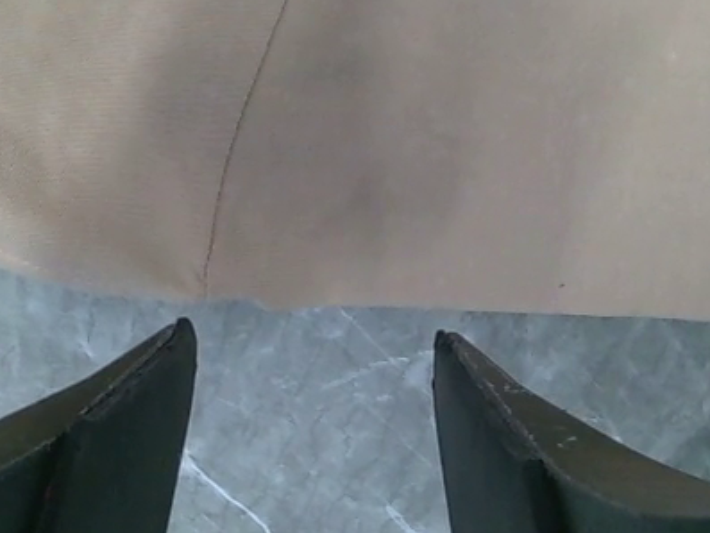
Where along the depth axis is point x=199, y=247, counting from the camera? Roughly 18.6 cm
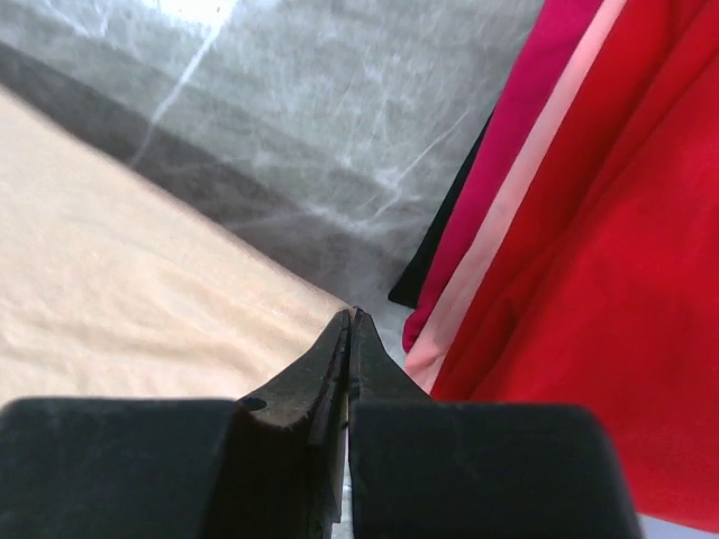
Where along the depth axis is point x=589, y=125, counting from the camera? Roughly 12.9 cm
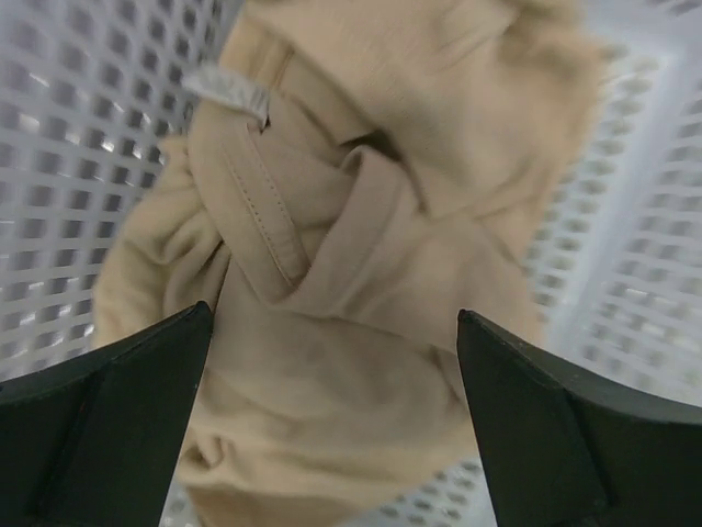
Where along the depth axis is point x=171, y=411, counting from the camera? Roughly 11.8 cm
